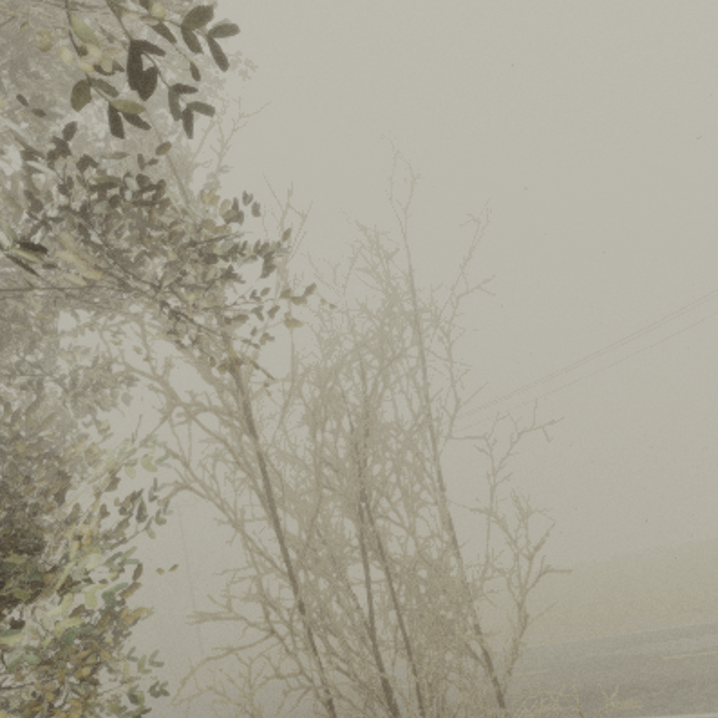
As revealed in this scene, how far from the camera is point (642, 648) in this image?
15.7 meters

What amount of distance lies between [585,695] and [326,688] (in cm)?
978

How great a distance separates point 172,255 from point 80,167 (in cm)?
81

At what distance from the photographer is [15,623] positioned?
575cm

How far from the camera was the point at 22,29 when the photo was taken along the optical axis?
302 cm

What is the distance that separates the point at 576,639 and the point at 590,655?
12.0 feet

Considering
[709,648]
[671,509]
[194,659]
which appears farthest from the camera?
[671,509]

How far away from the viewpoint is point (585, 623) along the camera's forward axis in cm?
2187

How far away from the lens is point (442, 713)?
26.6 feet

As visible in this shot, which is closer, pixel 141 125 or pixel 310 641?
pixel 141 125

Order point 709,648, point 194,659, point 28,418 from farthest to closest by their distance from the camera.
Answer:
1. point 194,659
2. point 709,648
3. point 28,418

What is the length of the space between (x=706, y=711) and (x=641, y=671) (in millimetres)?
3226

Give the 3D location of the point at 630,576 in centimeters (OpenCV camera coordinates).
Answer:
(1364, 1089, 2674)

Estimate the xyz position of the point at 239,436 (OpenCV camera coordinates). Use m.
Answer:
(-1.58, 1.11, 8.23)

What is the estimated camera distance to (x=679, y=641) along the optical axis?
15.4 metres

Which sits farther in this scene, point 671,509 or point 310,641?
point 671,509

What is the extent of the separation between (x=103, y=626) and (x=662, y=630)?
17.8 metres

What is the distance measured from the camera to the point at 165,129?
454 inches

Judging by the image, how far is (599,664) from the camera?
15.4 m

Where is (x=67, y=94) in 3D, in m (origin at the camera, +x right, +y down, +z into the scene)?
(-3.45, -3.17, 7.82)

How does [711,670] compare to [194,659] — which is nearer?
[711,670]
